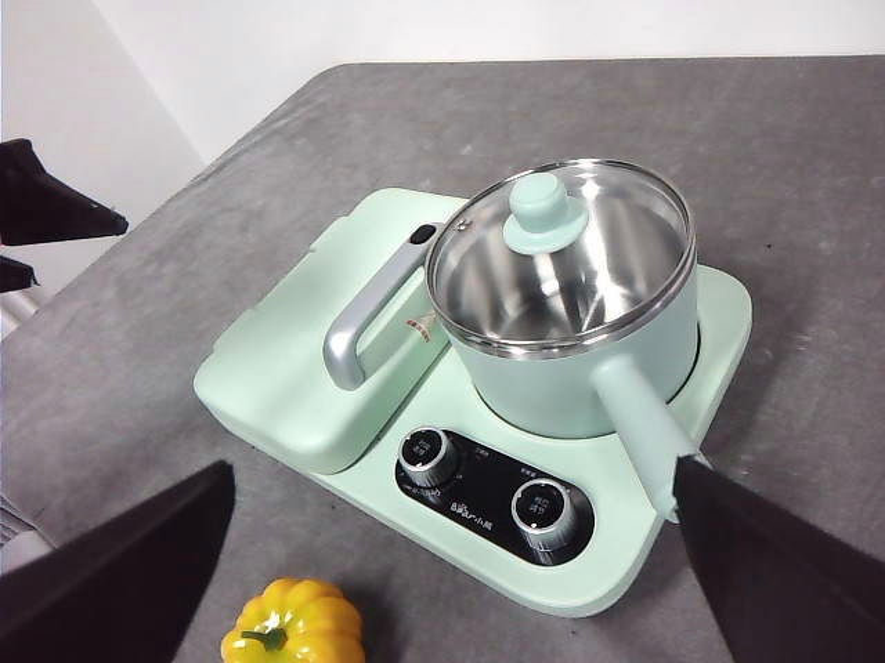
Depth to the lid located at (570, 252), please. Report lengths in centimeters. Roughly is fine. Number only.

35

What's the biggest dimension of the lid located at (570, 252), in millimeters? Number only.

153

